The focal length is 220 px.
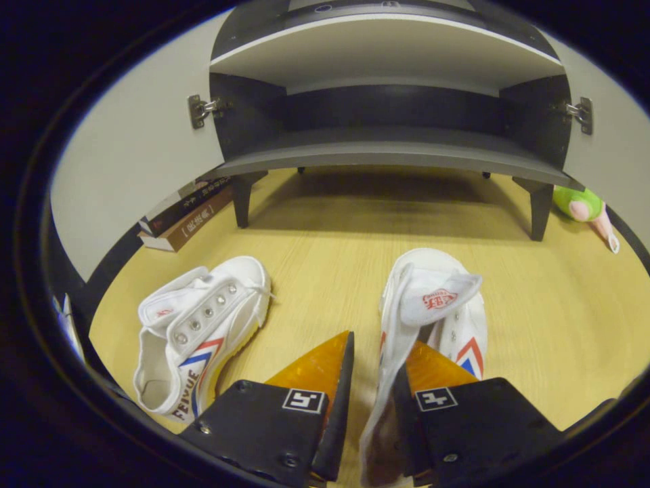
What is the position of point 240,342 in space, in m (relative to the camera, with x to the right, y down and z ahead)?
(-0.082, 0.098, 0.167)

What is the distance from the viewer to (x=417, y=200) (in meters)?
0.33

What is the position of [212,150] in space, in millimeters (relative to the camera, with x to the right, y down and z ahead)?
(-162, -143, 242)

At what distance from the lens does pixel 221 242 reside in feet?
1.09

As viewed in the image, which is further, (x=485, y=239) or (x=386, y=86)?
(x=386, y=86)

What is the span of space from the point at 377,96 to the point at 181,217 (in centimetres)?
47.3

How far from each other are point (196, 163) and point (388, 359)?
1.007ft

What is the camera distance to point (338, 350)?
0.397ft

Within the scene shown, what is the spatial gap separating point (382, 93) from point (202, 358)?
1.734 ft

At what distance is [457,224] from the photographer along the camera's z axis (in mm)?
262

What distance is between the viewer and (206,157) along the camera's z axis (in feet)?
0.78

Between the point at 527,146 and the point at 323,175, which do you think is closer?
the point at 527,146

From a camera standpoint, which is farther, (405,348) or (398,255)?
(398,255)

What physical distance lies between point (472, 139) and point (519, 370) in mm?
342

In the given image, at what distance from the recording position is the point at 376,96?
340 mm

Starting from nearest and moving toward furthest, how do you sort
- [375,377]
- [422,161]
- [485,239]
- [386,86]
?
[375,377]
[422,161]
[485,239]
[386,86]

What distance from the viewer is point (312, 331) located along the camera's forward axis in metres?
0.19

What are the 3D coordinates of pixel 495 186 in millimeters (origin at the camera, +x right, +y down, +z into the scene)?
(350, -143, 335)

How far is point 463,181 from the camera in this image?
0.36 m

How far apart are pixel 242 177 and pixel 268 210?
0.338 ft

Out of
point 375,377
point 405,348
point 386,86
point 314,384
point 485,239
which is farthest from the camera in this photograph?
point 386,86

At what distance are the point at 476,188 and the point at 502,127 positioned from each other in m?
0.18

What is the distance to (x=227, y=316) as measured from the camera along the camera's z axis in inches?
6.26
